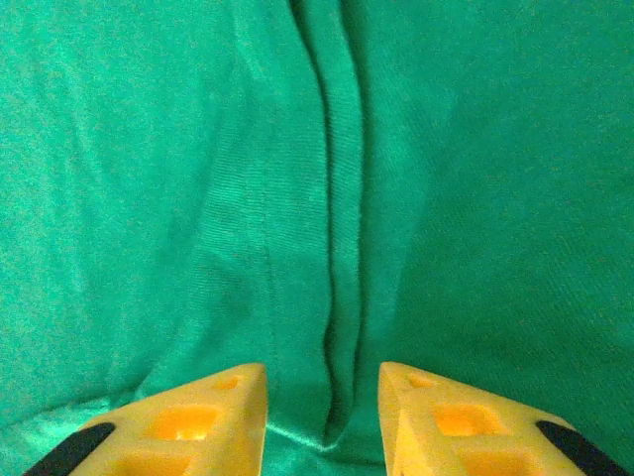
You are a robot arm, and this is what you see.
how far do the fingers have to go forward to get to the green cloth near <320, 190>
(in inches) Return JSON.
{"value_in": 0.9}

